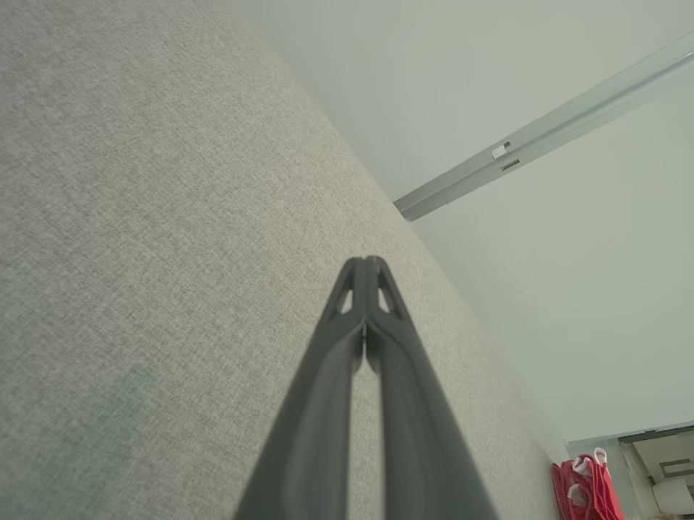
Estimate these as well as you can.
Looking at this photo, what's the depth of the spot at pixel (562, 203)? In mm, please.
672
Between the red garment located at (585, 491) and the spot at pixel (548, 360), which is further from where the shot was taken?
spot at pixel (548, 360)
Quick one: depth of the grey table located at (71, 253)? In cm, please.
12.7
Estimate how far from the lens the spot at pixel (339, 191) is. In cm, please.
28.6
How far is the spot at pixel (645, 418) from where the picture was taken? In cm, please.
95.3
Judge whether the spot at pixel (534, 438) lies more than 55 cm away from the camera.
no
